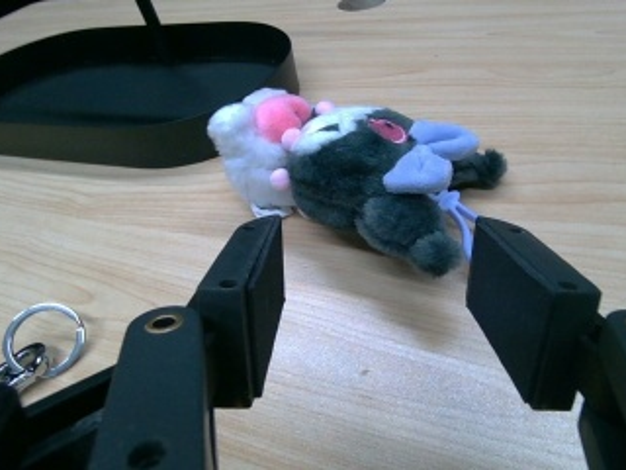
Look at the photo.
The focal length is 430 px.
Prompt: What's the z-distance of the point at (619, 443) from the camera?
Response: Around 6.1 cm.

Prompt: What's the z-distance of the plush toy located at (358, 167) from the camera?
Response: Around 15.7 cm.

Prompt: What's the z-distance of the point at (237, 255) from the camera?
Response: Around 8.7 cm.

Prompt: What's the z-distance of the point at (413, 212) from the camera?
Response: Around 15.1 cm.

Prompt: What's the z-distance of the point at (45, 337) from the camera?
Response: Around 19.4 cm.

